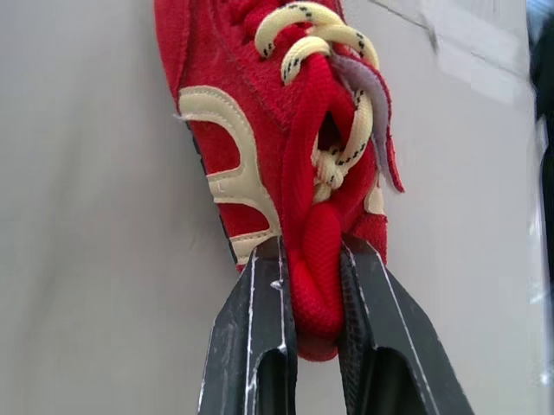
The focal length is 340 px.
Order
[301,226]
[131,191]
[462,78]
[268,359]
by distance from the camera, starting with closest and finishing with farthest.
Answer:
1. [268,359]
2. [301,226]
3. [131,191]
4. [462,78]

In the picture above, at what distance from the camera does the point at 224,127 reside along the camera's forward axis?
0.322 ft

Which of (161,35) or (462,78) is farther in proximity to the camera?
(462,78)

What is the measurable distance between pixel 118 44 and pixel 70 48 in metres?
0.016

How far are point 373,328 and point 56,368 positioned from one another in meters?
0.098

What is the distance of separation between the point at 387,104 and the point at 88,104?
0.101 metres

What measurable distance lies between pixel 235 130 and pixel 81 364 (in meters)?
0.086

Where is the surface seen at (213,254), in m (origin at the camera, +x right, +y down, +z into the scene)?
(-0.024, 0.017, 0.125)

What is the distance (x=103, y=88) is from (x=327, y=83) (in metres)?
0.086

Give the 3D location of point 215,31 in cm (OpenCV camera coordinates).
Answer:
(-1.9, -5.4, 10.2)

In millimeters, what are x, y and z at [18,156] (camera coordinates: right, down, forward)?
(-84, -17, 108)

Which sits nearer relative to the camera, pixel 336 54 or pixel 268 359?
pixel 268 359

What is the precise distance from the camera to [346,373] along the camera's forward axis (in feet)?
0.224

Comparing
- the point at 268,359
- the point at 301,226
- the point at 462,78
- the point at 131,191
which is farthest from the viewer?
the point at 462,78

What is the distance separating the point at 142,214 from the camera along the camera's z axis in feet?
0.390

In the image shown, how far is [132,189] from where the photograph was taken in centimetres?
11.9

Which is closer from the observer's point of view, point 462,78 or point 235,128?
point 235,128

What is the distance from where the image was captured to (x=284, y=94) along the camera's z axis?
0.086m

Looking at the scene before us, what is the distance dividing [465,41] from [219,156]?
0.658 ft

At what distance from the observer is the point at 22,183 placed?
10.7cm

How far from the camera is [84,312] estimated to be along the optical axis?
10.7cm

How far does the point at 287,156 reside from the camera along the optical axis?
83mm

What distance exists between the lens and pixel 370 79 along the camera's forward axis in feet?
0.300
